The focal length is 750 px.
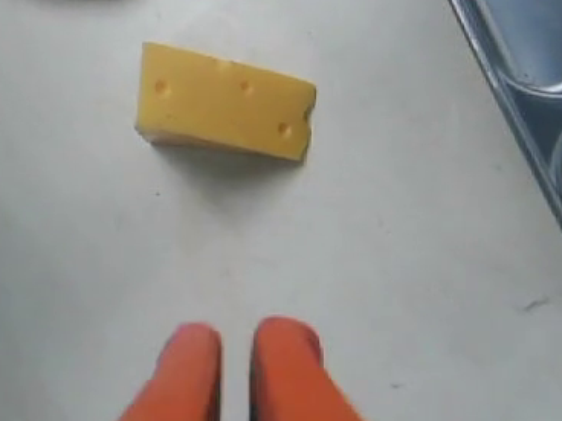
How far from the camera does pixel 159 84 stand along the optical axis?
0.911ft

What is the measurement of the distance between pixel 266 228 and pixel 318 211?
2.3 centimetres

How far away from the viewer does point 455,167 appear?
0.948 ft

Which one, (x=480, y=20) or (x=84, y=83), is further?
(x=84, y=83)

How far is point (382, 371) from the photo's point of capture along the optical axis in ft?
0.955

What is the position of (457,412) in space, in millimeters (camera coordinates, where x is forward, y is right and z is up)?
(283, 64, -74)

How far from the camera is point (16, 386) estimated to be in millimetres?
333

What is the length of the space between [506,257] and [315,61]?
0.348 feet

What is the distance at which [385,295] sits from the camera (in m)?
0.293

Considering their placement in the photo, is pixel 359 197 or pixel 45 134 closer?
pixel 359 197

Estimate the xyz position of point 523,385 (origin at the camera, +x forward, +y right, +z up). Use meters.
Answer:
(0.278, 0.086, -0.062)

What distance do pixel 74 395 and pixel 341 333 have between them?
0.395 ft

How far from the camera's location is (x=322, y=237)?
0.986ft

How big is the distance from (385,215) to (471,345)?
0.057m

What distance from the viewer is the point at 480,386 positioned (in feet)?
0.925

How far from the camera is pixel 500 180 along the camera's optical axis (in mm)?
285

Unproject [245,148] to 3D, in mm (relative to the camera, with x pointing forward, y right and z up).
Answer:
(290, -14, 24)

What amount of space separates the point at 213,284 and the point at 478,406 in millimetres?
111

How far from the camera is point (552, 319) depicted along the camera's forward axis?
0.277m

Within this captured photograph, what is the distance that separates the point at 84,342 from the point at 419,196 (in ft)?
0.509
